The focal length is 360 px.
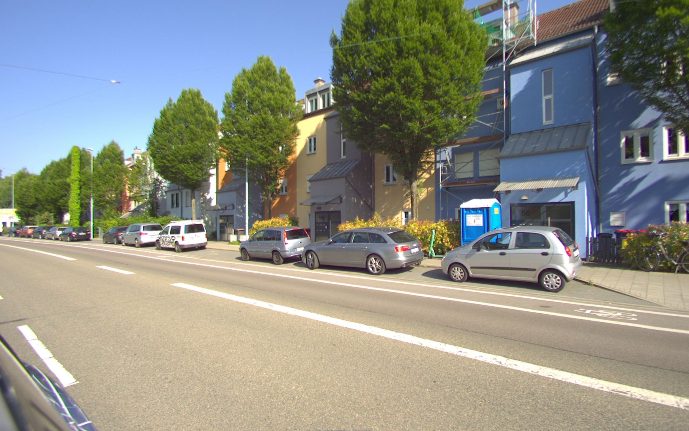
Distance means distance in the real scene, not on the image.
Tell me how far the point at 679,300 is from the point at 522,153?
25.1ft

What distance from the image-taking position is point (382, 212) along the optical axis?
21382 millimetres

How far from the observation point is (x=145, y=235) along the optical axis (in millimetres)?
25528

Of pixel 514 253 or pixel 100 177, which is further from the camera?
pixel 100 177

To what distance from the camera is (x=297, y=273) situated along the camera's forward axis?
1206cm

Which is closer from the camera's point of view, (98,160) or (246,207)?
(246,207)

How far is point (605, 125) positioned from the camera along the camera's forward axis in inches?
558

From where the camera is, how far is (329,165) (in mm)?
22931

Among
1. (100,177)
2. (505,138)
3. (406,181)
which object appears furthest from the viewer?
(100,177)

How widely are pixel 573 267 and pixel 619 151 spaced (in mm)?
8650

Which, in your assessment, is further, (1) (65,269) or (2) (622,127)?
(2) (622,127)

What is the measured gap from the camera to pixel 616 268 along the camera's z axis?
1085 centimetres

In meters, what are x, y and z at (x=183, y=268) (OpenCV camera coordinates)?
(-5.67, 1.91, 13.08)

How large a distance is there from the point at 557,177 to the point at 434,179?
22.1 feet

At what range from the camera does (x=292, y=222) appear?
21.8 m

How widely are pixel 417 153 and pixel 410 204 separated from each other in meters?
4.61

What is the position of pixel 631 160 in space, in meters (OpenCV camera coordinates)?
(11.16, -2.02, 13.69)

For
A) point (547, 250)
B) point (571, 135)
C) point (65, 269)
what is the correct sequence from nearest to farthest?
point (547, 250), point (65, 269), point (571, 135)

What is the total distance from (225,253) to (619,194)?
19.0 m

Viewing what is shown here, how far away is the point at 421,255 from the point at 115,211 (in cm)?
4767

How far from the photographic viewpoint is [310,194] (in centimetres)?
2565

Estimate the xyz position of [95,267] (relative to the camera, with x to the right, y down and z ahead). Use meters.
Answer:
(-8.58, 1.83, 12.63)

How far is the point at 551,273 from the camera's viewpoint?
854 cm
